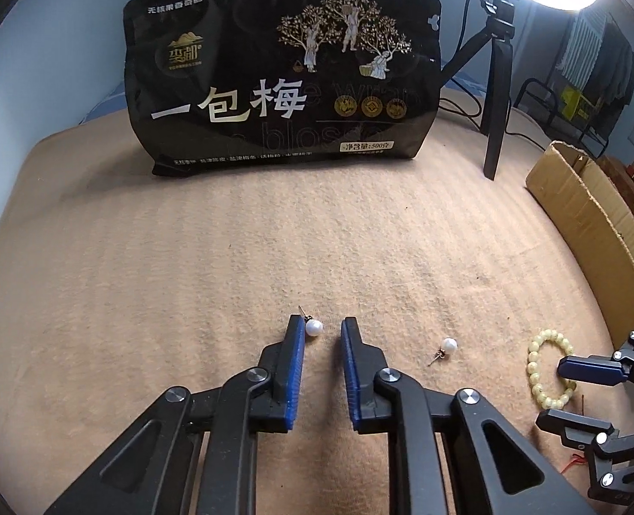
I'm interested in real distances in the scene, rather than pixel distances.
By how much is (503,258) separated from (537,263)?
1.72 inches

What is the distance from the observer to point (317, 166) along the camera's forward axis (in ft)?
0.649

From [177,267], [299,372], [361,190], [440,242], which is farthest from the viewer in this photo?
[361,190]

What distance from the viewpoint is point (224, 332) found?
4.81 inches

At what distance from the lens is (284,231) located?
15.9 cm

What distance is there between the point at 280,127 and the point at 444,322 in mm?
167

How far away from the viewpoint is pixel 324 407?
10.7cm

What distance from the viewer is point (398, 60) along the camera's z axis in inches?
5.86

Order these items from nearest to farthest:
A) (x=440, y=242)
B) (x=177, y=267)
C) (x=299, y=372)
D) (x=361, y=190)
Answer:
(x=299, y=372), (x=177, y=267), (x=440, y=242), (x=361, y=190)

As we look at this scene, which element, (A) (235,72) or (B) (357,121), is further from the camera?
(B) (357,121)

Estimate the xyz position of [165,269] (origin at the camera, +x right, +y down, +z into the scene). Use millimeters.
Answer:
(-89, 7, 138)

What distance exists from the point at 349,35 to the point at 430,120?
9.5 centimetres

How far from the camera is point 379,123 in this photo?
0.592ft

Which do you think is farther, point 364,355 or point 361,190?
point 361,190

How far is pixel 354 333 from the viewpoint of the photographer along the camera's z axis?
0.107m

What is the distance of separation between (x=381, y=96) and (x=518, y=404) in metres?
0.227

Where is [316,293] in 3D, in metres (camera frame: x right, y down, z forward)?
(0.000, 0.019, 0.138)

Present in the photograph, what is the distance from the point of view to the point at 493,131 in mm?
208

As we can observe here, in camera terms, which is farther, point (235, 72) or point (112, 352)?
point (235, 72)

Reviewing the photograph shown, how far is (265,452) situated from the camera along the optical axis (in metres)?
0.092

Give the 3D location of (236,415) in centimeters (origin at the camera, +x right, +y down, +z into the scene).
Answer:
(-2.2, 4.3, 6.0)

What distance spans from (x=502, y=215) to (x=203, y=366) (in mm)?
248

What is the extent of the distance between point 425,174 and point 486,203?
0.205 feet
